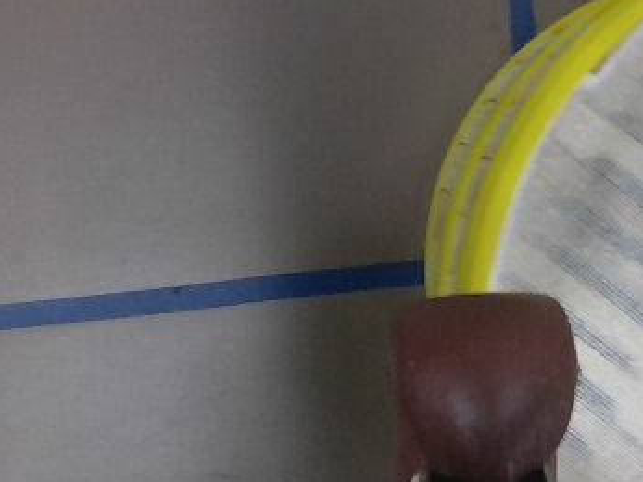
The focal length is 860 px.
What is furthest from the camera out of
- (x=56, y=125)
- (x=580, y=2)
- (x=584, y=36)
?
(x=56, y=125)

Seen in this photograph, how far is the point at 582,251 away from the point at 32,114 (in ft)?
0.706

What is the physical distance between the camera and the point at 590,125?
23.5cm

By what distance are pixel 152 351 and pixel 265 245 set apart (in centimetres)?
6.1

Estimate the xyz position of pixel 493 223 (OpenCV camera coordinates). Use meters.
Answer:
(0.042, -0.004, 0.207)

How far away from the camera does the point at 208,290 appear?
34.3 centimetres

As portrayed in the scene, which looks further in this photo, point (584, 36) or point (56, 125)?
point (56, 125)

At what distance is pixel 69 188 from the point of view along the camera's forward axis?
1.122 feet

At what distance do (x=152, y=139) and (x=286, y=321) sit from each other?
0.087 meters

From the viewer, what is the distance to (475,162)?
10.14 inches

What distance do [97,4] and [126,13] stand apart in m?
0.012

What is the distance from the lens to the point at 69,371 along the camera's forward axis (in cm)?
35.2

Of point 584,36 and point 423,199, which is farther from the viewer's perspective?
point 423,199

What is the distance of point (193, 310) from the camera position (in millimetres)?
345

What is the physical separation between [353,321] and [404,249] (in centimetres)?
3.5

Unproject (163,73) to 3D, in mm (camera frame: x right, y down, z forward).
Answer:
(-60, -64, 333)

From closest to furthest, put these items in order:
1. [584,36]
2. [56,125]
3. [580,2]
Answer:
[584,36] → [580,2] → [56,125]

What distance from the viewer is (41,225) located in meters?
0.345

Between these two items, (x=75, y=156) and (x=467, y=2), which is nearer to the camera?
(x=467, y=2)

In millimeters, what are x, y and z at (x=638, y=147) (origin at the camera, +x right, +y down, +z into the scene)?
(90, -27, 236)

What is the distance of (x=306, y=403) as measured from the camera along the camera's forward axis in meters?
0.347

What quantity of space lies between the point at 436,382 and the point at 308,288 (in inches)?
7.82

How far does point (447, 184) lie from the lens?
294 millimetres
